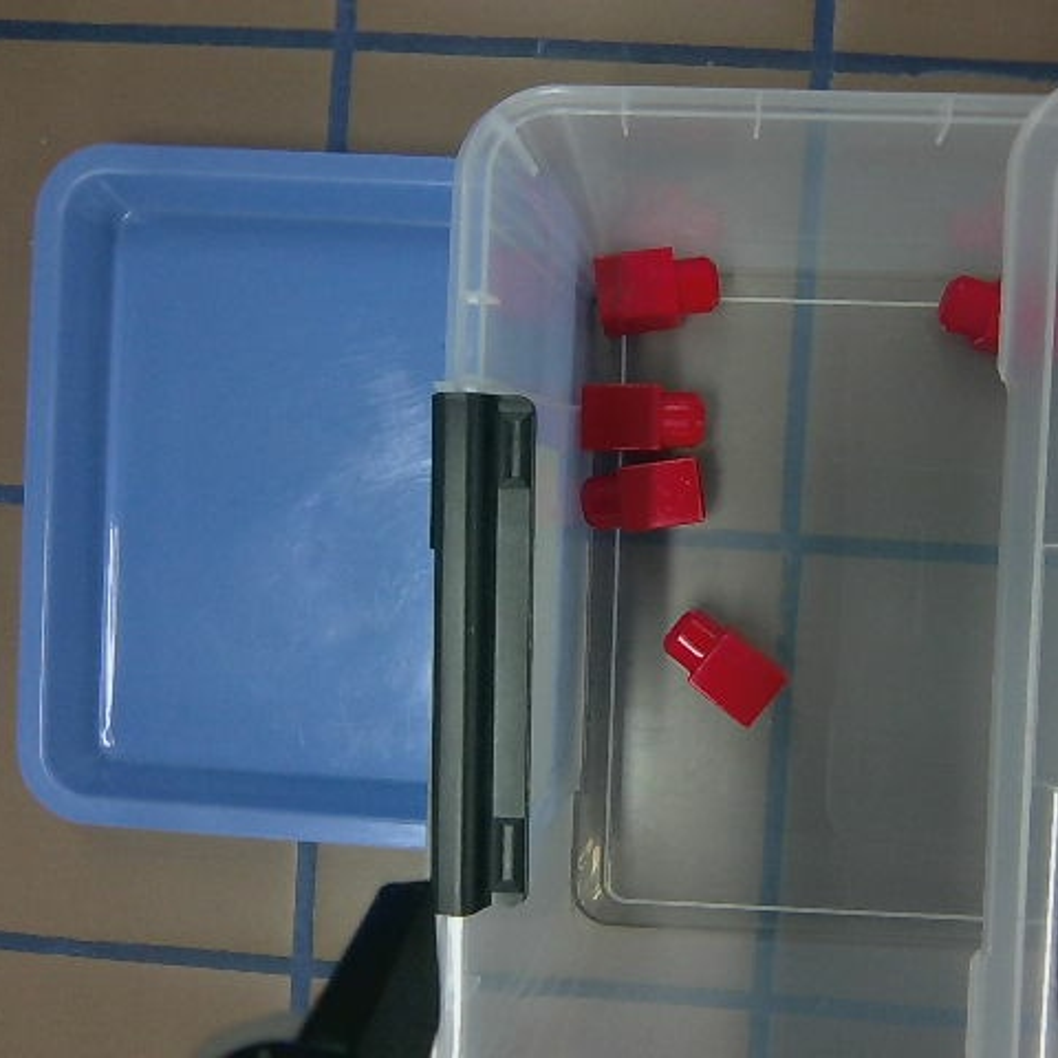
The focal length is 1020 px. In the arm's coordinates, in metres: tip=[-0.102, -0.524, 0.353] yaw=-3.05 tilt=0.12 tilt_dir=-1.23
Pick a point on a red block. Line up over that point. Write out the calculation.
Red block: pixel (732, 673)
Going straight down, the gripper lands at: (715, 655)
Gap right in the picture ~ 0.008 m
Gap up in the picture ~ -0.008 m
Picture right, in the arm's axes = (cos(yaw), sin(yaw)) = (cos(-3.05), sin(-3.05)) = (-0.996, -0.091)
Picture up, in the arm's axes = (-sin(yaw), cos(yaw)) = (0.091, -0.996)
Move = gap right * picture right + gap up * picture up = 0.008 * (-0.996, -0.091) + (-0.008) * (0.091, -0.996) = (-0.009, 0.007) m
Target = tip + move = (-0.102, -0.524) + (-0.009, 0.007) = (-0.111, -0.517) m
Length of the move = sqrt((-0.009)**2 + 0.007**2) = 0.011 m
Lined up before moving (within 0.02 m)? 0.011 < 0.02, so yes
